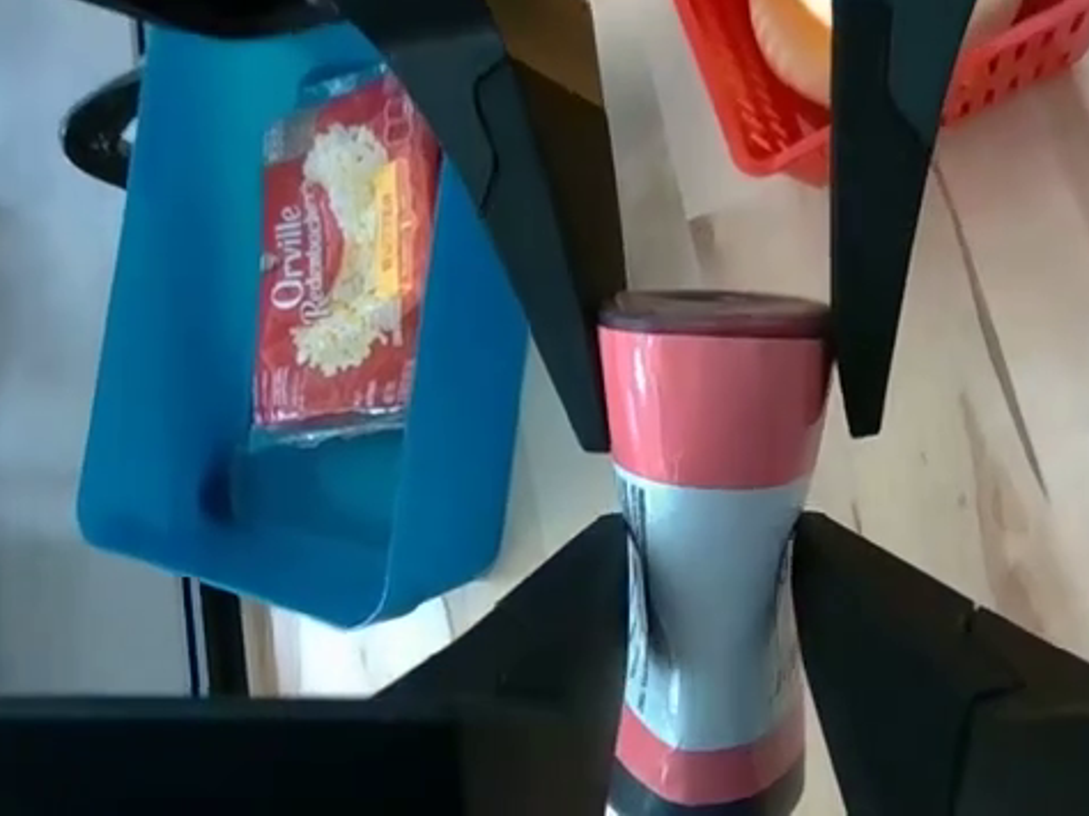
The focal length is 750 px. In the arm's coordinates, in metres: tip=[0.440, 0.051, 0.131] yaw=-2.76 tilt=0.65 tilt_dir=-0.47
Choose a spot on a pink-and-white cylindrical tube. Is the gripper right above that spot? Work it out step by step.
Pink-and-white cylindrical tube: pixel (715, 357)
Spot straight below the gripper: (716, 538)
Gap right in the image ≈ 0.014 m
Gap up in the image ≈ 0.020 m
Image right, in the arm's axes = (cos(yaw), sin(yaw)) = (cos(-2.76), sin(-2.76)) = (-0.928, -0.372)
Image up, in the arm's axes = (-sin(yaw), cos(yaw)) = (0.372, -0.928)
Move = gap right × image right + gap up × image up = 0.014 × (-0.928, -0.372) + 0.020 × (0.372, -0.928) = (-0.006, -0.024) m
New position = tip + move = (0.440, 0.051) + (-0.006, -0.024) = (0.434, 0.027) m
Length of the move = √((-0.006)² + (-0.024)²) = 0.025 m
Lined up (within 0.02 m)? 0.025 ≥ 0.02, so no
